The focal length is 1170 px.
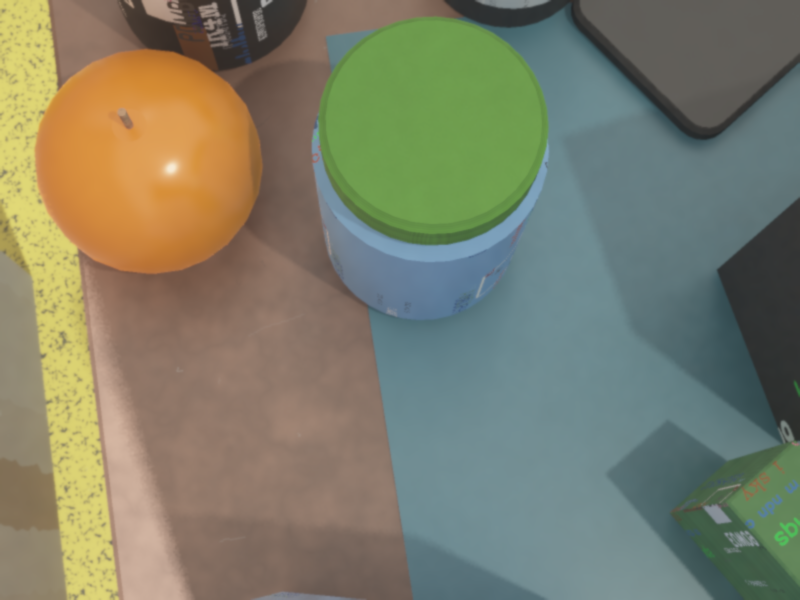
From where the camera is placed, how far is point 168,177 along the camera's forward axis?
13.33 inches

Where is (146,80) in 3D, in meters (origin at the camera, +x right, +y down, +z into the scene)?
(-0.074, -0.064, 0.343)

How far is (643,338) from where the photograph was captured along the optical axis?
15.41 inches

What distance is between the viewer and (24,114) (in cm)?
106.0

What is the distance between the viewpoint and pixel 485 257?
0.32m

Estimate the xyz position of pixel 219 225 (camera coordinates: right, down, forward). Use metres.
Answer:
(-0.054, -0.022, 0.354)

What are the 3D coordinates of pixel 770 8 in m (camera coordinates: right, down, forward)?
(0.129, -0.102, 0.410)

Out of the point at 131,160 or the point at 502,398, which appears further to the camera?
the point at 502,398

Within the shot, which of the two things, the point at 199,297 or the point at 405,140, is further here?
the point at 199,297

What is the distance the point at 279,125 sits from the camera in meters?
0.41

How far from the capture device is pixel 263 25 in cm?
38.5

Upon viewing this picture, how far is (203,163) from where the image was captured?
1.123ft

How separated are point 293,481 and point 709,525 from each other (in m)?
0.13

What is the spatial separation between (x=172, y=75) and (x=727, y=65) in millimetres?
190

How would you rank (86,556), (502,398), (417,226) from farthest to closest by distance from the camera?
(86,556) > (502,398) > (417,226)

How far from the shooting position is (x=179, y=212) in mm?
343

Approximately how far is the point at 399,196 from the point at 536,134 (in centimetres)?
3.9

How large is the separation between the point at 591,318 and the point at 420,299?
6.9cm

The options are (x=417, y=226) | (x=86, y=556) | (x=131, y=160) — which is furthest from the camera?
(x=86, y=556)

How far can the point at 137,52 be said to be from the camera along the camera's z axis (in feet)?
1.17

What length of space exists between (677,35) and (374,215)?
0.17m

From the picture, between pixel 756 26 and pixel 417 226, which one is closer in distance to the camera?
pixel 417 226

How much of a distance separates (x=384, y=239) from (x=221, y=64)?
12.4 centimetres
